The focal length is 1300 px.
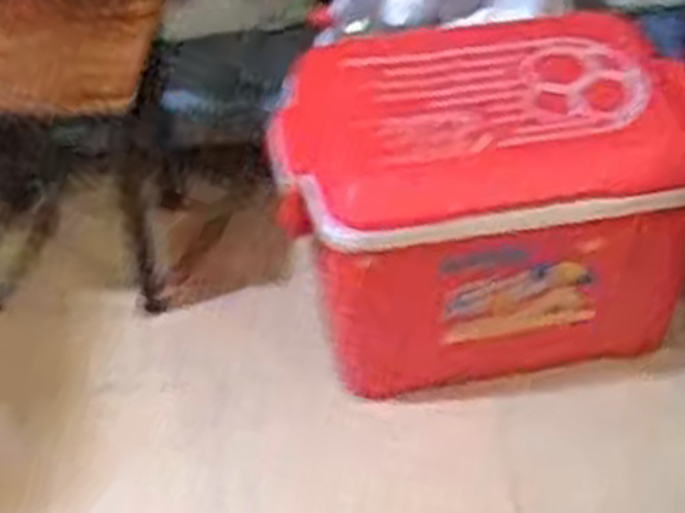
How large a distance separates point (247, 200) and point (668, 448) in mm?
807

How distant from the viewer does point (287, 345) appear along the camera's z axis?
196.6 cm

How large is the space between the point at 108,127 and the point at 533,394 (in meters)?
0.781

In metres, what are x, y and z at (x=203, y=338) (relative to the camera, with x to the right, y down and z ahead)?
(-0.207, 0.123, 1.982)

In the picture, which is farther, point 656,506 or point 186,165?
point 186,165

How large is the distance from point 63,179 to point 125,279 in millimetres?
184

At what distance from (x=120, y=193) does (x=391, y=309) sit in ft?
1.909

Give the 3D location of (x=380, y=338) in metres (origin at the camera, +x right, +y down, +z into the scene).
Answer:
(0.052, 0.112, 1.771)

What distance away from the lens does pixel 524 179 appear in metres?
1.686

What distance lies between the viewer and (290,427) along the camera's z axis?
190.7cm

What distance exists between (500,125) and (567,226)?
0.537 feet

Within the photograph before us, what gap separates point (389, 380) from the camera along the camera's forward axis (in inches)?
71.96

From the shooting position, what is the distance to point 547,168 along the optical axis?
169.8cm

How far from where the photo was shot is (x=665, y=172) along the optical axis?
5.678 feet

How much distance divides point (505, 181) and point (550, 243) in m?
0.110

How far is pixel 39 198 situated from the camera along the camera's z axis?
2025mm

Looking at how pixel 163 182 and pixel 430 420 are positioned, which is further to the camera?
pixel 163 182

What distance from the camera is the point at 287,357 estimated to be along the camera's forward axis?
195.5cm

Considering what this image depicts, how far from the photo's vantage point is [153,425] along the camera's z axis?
1.901m

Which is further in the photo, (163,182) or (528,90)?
(163,182)

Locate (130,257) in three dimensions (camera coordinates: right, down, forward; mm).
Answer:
(-334, 0, 2093)
